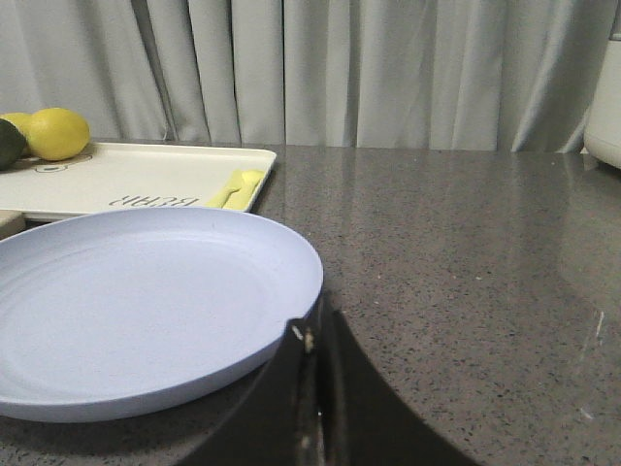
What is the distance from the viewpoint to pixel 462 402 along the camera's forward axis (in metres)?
0.24

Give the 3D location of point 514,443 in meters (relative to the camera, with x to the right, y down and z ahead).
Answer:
(0.092, 0.098, 0.215)

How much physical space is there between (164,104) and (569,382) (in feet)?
2.19

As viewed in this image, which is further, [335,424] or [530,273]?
[530,273]

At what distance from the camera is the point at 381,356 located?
269 mm

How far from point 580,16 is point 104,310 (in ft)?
2.25

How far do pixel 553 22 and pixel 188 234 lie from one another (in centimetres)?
57.2

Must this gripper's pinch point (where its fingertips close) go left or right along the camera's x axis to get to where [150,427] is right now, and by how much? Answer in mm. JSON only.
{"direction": "left", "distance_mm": 75}

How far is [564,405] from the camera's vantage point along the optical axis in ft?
0.78

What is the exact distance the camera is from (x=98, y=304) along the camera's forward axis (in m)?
0.32

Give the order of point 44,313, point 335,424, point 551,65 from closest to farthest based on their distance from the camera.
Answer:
point 335,424, point 44,313, point 551,65

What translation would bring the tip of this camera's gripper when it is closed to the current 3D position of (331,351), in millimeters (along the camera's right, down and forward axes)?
(2, -7, -24)

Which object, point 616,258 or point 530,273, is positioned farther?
point 616,258

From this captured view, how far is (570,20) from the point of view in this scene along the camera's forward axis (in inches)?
25.25

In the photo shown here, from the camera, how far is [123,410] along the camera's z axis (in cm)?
19.7

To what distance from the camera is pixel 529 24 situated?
0.67 m

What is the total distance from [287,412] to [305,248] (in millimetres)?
258

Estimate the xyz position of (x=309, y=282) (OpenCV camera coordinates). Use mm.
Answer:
(1, 39, 301)

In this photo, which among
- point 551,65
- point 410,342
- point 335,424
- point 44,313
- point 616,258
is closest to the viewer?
point 335,424

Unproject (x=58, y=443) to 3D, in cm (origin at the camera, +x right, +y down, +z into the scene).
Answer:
(-11.0, 9.8, 21.3)

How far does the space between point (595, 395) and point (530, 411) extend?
0.04 metres

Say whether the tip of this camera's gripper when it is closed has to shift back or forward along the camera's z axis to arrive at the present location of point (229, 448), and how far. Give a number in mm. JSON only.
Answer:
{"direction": "back", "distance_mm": 52}

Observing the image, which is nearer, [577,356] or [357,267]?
[577,356]

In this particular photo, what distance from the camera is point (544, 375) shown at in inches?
10.10

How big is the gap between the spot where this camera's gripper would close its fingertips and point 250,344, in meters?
0.16

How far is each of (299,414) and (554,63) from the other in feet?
2.38

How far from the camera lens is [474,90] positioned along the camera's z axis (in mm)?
697
